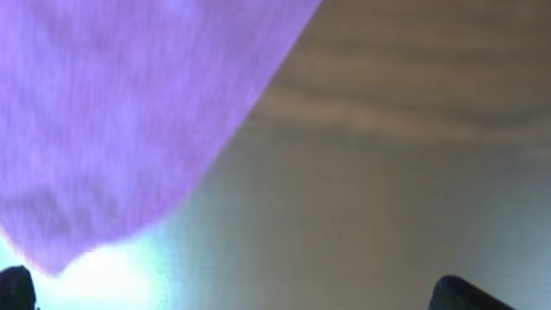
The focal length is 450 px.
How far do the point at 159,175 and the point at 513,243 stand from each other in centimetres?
21.3

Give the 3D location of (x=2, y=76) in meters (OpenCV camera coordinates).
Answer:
(-0.131, -0.038, 0.200)

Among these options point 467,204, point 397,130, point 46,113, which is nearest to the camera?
point 46,113

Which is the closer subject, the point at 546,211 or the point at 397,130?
the point at 397,130

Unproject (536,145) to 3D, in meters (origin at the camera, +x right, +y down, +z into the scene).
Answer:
(0.143, -0.006, 0.262)

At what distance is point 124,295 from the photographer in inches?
10.22

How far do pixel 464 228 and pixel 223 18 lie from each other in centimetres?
18.4

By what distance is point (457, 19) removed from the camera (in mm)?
232

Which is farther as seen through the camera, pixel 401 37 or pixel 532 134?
pixel 532 134

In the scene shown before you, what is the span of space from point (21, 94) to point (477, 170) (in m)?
0.245

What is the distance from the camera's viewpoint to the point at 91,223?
23.2 centimetres

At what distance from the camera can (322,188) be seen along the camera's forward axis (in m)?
0.253

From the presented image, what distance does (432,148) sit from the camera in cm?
25.4

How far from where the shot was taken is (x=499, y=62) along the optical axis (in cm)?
24.3

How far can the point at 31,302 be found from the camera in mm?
90

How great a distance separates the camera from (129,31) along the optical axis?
20.1 centimetres

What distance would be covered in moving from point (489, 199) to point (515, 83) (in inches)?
2.64

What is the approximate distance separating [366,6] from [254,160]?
0.096 meters

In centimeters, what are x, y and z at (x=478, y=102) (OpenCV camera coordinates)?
(10.7, -2.8, 24.9)

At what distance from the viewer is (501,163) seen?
26.4 cm

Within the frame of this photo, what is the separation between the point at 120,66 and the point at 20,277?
0.143m

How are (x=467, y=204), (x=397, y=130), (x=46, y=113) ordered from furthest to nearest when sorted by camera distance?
(x=467, y=204) > (x=397, y=130) > (x=46, y=113)
